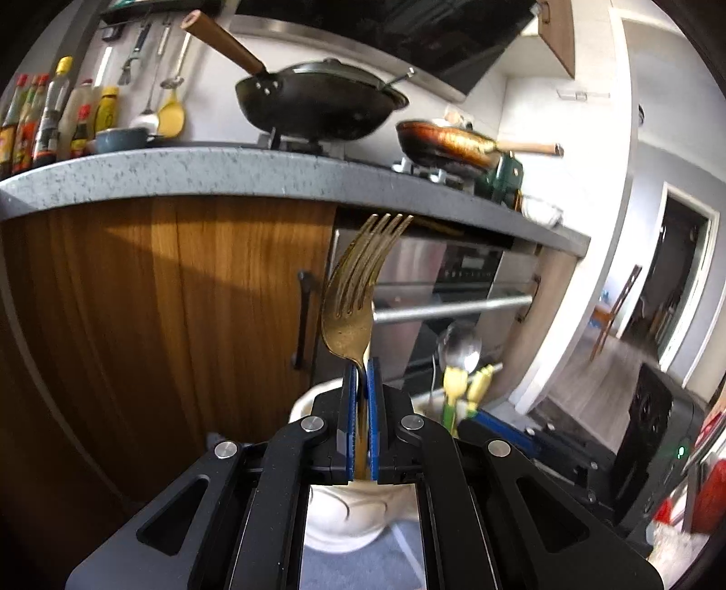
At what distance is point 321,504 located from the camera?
12.9cm

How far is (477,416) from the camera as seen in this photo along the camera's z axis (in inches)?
6.82

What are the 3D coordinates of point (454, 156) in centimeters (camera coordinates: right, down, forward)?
(23.1, -36.0, 61.2)

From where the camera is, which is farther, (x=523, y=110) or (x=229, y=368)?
(x=523, y=110)

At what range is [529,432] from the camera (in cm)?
15.7

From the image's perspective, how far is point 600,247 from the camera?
76.6 centimetres

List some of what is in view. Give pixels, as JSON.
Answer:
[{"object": "gold fork", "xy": [351, 299]}]

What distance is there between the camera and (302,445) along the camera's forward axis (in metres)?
0.07

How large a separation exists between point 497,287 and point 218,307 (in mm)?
563

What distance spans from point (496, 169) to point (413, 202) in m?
0.89

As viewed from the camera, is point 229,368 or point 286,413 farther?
point 286,413

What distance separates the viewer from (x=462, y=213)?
38.9 centimetres

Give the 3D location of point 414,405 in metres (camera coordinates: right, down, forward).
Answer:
(0.044, 0.090, 0.223)

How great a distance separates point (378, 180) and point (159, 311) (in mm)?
299

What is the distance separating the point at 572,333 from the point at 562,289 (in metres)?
0.19

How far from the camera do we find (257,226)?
0.939 feet

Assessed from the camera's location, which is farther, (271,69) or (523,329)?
(523,329)

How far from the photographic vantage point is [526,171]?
3.307ft
